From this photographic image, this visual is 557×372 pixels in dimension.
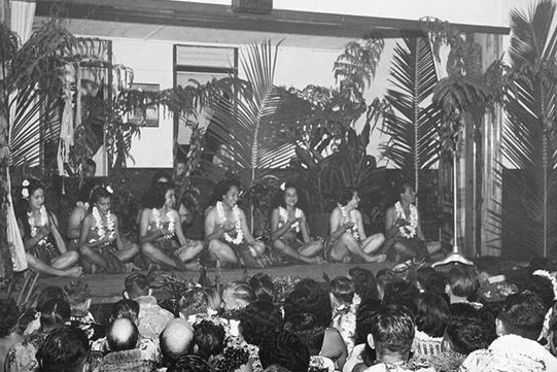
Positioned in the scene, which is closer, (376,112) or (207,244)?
(207,244)

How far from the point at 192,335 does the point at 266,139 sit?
6.11 metres

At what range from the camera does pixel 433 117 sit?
401 inches

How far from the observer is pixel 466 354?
4148 millimetres

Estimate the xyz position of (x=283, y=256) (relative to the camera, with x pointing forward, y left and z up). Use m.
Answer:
(9.63, -0.05, -0.72)

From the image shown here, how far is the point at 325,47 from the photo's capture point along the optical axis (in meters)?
12.5

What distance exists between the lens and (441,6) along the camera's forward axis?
10.6 metres

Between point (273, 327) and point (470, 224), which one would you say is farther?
point (470, 224)

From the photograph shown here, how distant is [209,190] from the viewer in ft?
37.1

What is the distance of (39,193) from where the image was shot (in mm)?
8368

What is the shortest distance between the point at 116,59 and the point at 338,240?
12.5ft

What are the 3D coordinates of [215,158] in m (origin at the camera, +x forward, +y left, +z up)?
(11.03, 0.74, 0.33)

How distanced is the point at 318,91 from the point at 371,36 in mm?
1095

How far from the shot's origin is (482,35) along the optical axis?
10.8m

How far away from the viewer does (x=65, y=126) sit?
831 cm

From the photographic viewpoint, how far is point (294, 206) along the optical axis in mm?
9803

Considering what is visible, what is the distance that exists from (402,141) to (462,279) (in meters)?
5.08

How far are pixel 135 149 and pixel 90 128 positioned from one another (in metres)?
2.60

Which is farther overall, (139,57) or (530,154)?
(139,57)

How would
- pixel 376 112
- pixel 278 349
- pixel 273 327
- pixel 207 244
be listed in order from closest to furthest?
pixel 278 349 < pixel 273 327 < pixel 207 244 < pixel 376 112

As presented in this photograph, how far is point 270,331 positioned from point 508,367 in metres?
0.93

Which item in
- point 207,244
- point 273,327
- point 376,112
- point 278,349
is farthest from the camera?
point 376,112

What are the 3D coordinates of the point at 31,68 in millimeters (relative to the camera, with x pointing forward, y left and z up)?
(7601, 2018, 959)
